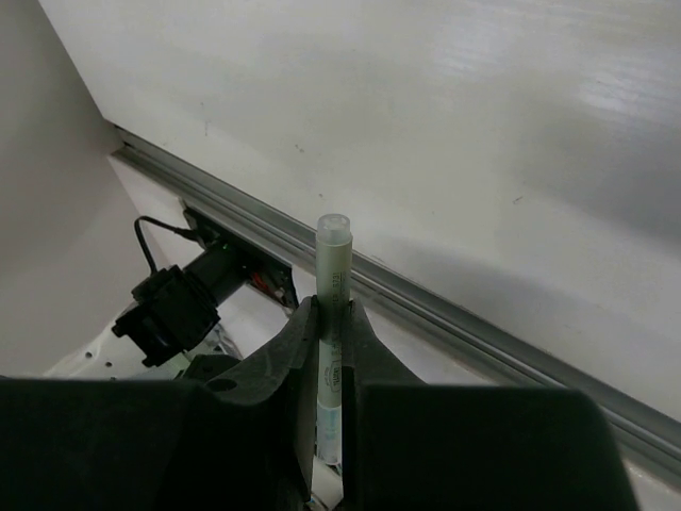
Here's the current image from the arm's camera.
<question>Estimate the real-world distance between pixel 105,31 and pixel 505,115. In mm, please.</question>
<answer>About 399 millimetres</answer>
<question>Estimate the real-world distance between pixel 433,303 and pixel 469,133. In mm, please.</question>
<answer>About 155 millimetres</answer>
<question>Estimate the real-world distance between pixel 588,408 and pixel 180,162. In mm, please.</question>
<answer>About 529 millimetres</answer>
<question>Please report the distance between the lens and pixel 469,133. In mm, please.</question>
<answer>About 207 millimetres</answer>
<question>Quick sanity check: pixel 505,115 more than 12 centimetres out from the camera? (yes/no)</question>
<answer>Yes</answer>
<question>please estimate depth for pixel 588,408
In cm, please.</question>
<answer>About 3.4 centimetres</answer>
